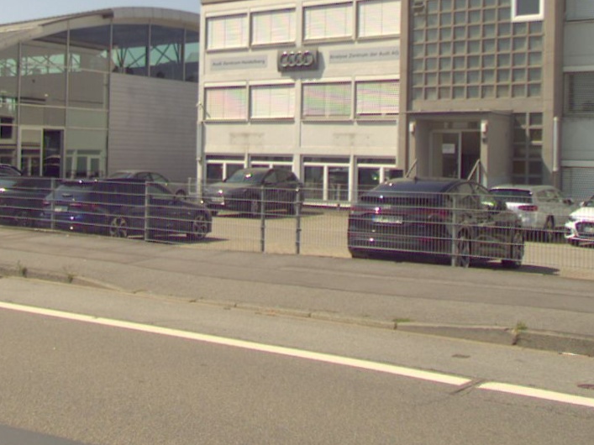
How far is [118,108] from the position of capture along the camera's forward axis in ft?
143

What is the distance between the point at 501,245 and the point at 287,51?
78.6 feet

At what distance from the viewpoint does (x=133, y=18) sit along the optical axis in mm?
42612

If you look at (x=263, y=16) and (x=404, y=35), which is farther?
(x=263, y=16)

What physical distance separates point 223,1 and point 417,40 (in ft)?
30.7

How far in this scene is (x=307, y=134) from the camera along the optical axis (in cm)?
3372

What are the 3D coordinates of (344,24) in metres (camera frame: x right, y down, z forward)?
(1.81, -7.51, 32.67)

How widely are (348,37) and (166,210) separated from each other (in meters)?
19.9

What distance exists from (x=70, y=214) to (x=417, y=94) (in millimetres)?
18085

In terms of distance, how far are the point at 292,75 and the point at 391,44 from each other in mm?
4344

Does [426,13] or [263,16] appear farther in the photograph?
[263,16]

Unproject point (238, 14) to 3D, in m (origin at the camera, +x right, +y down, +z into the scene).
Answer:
(-2.52, -8.65, 35.23)

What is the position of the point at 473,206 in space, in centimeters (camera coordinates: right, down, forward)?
(231, -24, 1163)

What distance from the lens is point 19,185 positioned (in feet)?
54.0

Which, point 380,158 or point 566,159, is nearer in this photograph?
point 566,159

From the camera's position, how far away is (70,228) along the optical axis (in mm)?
16942

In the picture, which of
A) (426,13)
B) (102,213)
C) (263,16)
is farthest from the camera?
(263,16)

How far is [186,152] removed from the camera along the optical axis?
160 ft

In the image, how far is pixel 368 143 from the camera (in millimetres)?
32353

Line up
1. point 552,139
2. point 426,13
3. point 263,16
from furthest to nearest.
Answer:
point 263,16 > point 426,13 > point 552,139

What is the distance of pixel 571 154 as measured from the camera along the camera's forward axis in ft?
93.7

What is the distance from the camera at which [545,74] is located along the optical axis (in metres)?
27.8

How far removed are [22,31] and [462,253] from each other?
31.8 metres
